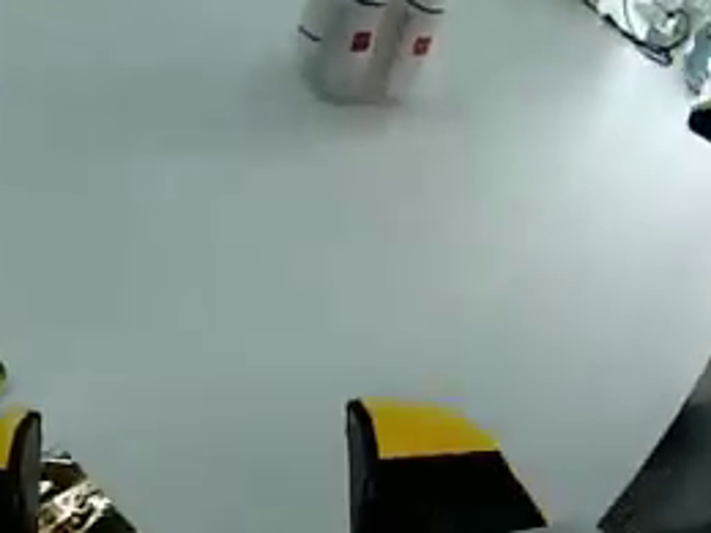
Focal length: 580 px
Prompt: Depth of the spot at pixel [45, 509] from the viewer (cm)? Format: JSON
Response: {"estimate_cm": 16.9}

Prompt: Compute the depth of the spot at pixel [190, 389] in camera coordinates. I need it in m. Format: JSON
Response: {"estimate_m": 0.224}

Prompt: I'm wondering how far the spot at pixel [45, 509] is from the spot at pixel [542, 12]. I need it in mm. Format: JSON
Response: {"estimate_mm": 880}

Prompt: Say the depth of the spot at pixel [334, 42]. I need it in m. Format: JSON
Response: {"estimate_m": 0.369}

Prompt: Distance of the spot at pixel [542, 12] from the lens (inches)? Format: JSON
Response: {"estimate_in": 31.6}

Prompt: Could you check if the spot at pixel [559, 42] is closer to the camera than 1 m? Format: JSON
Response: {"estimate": true}

